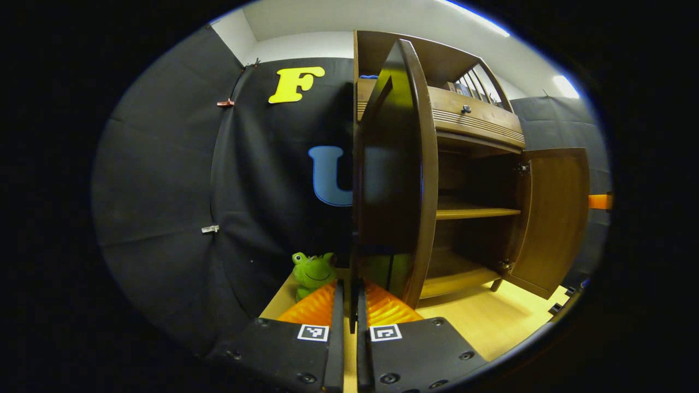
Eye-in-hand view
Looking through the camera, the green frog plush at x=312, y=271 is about 465 mm away.
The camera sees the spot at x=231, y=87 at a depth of 579 mm.
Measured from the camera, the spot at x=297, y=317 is 73 mm away.
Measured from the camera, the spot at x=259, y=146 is 709 mm away.
